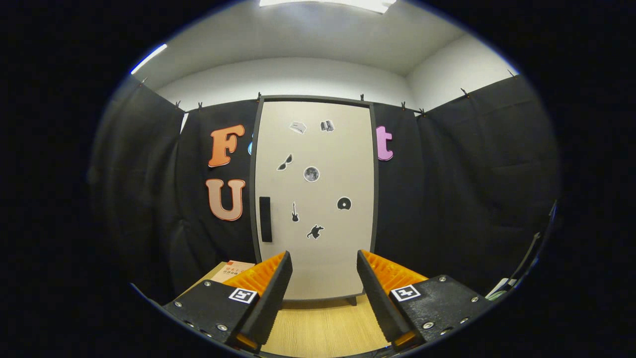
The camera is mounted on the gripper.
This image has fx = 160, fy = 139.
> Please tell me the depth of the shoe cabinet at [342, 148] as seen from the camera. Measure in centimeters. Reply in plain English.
The range from the camera to the shoe cabinet at [342, 148] is 49.2 centimeters.
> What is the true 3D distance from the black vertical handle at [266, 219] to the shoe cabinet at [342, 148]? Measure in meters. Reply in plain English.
Measured point to point, the black vertical handle at [266, 219] and the shoe cabinet at [342, 148] are 0.336 meters apart.
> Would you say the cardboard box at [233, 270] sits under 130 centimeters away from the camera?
Yes
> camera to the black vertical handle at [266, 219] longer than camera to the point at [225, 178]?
No
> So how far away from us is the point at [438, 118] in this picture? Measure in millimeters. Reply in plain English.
The point at [438, 118] lies at roughly 915 millimeters from the camera.
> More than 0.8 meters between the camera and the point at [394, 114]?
Yes
